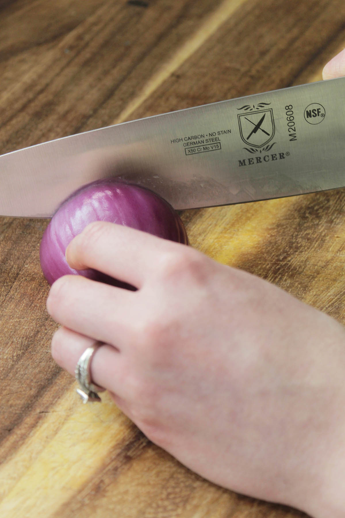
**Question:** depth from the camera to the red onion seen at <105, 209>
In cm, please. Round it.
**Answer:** ~40 cm

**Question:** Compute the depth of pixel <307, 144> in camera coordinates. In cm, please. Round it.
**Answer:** ~44 cm

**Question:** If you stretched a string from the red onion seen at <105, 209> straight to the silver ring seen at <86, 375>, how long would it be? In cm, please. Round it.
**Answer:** ~9 cm

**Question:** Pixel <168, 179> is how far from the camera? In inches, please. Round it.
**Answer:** ~18 in

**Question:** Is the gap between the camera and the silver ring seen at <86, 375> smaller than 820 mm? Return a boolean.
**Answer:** True

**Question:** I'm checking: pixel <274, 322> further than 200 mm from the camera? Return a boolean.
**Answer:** True

